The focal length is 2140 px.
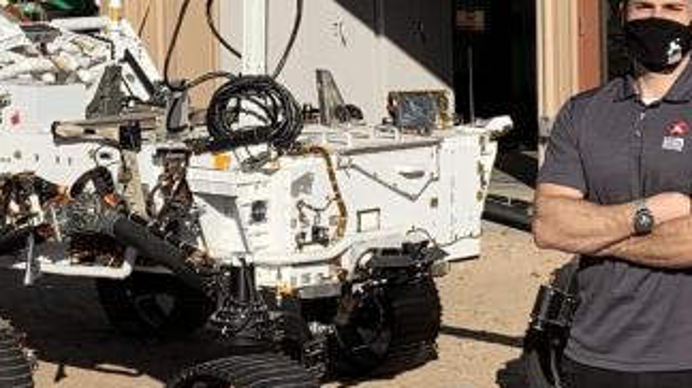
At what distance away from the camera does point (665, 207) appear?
17.1 feet

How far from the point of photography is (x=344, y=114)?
31.0 feet

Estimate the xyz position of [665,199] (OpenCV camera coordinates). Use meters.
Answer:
(0.78, 0.01, 5.22)

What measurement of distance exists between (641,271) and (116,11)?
17.1 feet

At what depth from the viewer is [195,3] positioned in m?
18.7

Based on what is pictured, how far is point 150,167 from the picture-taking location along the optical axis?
8.78 meters

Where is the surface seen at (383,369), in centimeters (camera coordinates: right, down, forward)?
(18, 83, 1014)

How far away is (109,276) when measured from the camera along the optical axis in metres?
8.92

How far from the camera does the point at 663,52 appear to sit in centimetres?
521

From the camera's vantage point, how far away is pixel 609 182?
5345mm

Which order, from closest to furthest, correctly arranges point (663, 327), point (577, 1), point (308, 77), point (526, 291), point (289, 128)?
point (663, 327), point (289, 128), point (526, 291), point (577, 1), point (308, 77)

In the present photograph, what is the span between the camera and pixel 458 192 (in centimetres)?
919

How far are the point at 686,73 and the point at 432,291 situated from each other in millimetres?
4923

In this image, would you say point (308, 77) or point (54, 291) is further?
point (308, 77)

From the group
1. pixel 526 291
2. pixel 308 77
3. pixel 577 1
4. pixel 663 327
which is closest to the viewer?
pixel 663 327

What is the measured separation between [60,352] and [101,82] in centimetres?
217

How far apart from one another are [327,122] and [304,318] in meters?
0.88

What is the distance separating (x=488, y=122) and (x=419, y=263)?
1.01 meters

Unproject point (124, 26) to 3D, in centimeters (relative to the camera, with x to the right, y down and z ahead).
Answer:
(-104, -79, 1004)

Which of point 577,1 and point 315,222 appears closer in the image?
point 315,222

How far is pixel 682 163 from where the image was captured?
5.25 meters

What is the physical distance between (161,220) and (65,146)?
0.78 m

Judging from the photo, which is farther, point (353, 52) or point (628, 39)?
point (353, 52)
